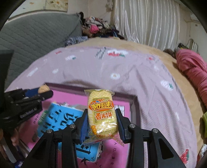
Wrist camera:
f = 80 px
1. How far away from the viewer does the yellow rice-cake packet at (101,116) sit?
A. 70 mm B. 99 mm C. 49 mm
B. 99 mm
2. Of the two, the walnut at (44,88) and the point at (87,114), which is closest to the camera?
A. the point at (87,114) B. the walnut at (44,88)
A. the point at (87,114)
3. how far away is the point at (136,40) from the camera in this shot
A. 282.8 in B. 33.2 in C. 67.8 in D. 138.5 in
C. 67.8 in
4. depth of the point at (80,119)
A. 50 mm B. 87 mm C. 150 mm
B. 87 mm
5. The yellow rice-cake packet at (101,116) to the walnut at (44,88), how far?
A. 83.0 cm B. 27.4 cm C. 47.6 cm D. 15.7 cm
D. 15.7 cm
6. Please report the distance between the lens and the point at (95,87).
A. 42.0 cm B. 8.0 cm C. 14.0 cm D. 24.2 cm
D. 24.2 cm
